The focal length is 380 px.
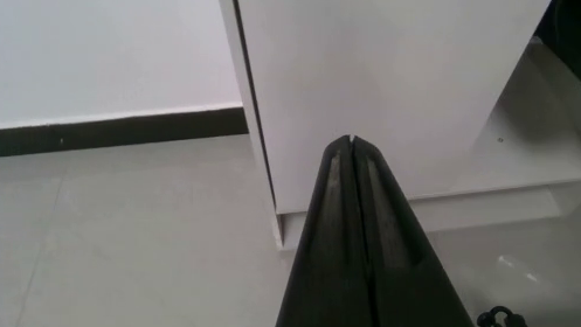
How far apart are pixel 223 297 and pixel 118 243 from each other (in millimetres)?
176

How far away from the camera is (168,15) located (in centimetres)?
48.6

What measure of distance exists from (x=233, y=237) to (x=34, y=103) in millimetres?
347

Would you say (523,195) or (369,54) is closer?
(369,54)

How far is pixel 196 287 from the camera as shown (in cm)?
51.8

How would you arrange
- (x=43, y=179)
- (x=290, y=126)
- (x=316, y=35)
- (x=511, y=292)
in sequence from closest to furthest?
(x=316, y=35) → (x=290, y=126) → (x=511, y=292) → (x=43, y=179)

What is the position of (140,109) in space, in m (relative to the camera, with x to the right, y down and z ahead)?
(-0.227, -0.082, 0.597)

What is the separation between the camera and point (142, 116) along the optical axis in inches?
23.81

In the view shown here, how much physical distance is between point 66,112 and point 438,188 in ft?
1.78

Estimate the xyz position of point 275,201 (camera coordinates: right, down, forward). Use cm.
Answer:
(-1.7, 4.2, 42.1)

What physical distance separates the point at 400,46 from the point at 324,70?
5.7cm

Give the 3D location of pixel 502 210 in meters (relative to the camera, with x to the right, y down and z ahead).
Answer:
(0.316, 0.071, 0.546)

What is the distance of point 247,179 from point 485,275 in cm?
37.6

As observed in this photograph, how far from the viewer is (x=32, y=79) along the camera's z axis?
54.6cm

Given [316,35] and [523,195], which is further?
[523,195]

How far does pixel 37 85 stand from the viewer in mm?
553

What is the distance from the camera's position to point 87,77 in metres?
0.55

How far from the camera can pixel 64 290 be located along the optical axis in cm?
52.7

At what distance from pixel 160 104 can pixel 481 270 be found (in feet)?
1.73

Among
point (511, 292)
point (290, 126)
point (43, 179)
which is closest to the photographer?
point (290, 126)

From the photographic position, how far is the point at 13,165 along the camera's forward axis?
64.0 centimetres

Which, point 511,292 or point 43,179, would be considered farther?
point 43,179

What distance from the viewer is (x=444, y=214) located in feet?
1.78
